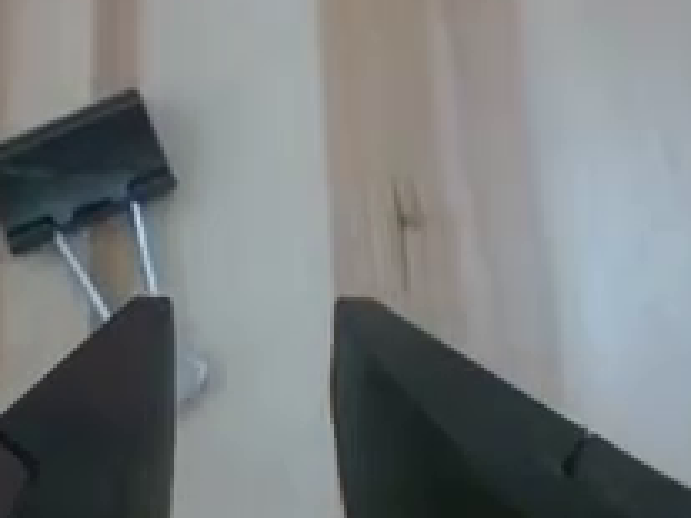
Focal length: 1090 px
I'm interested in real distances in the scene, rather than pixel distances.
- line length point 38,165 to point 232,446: 6.0 centimetres.
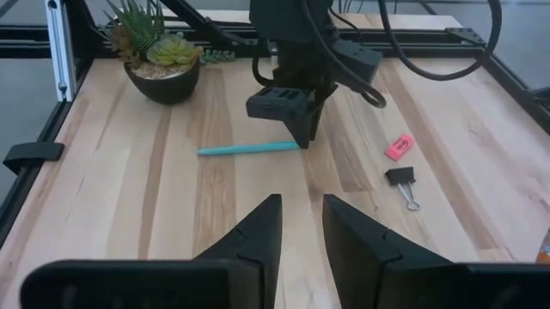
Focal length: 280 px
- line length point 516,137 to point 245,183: 42.6 centimetres.
